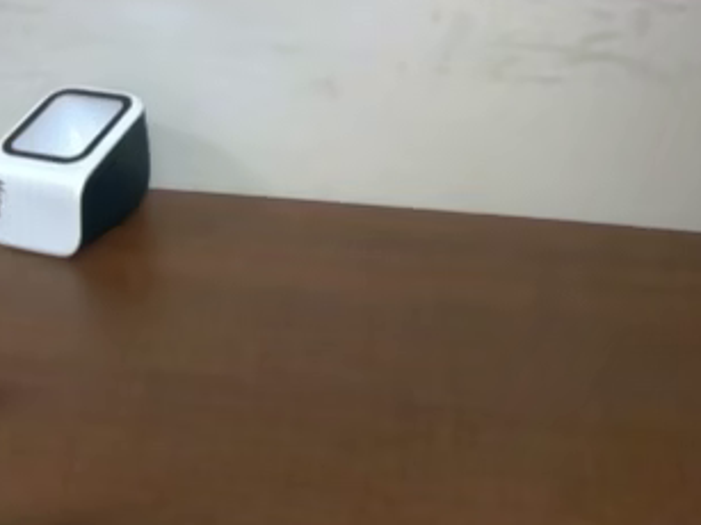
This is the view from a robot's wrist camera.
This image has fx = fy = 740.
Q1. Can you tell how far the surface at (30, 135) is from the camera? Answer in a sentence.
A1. The surface at (30, 135) lies at roughly 55 centimetres from the camera.

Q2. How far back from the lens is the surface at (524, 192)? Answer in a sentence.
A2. From the lens, the surface at (524, 192) is about 62 centimetres away.

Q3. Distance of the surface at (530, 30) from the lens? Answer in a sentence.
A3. From the viewpoint of this photo, the surface at (530, 30) is 56 centimetres away.

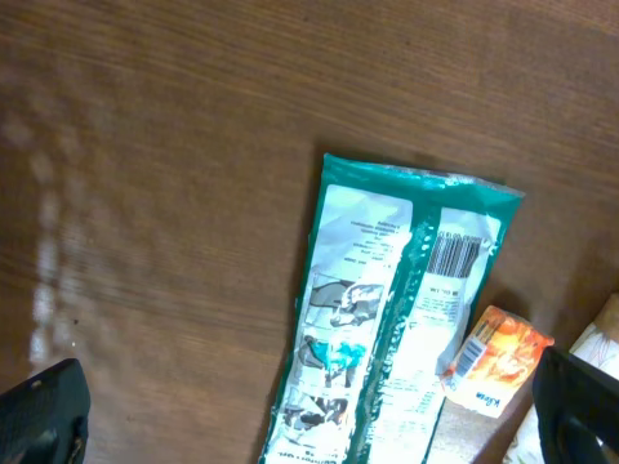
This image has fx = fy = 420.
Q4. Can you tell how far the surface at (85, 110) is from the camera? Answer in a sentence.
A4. The surface at (85, 110) lies at roughly 27 centimetres from the camera.

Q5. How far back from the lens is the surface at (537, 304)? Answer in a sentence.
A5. From the lens, the surface at (537, 304) is about 32 centimetres away.

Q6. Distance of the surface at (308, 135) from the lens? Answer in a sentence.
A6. From the viewpoint of this photo, the surface at (308, 135) is 28 centimetres away.

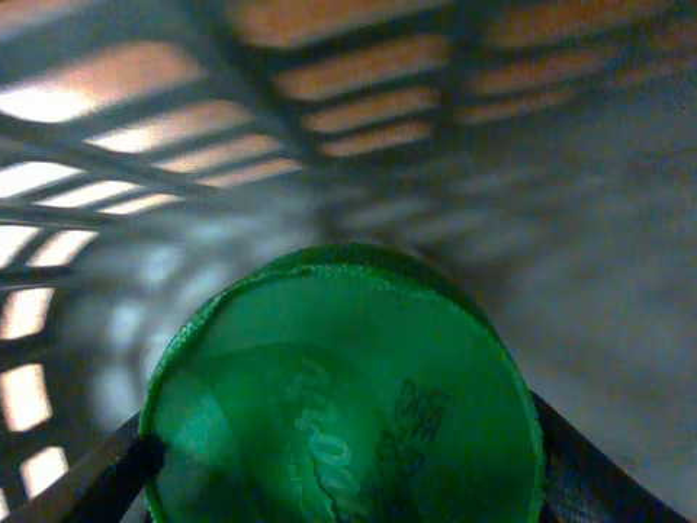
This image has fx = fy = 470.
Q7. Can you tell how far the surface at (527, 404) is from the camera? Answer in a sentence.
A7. The surface at (527, 404) lies at roughly 7 centimetres from the camera.

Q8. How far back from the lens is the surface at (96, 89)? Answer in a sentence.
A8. From the lens, the surface at (96, 89) is about 7 centimetres away.

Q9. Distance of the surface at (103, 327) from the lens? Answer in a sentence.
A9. From the viewpoint of this photo, the surface at (103, 327) is 16 centimetres away.

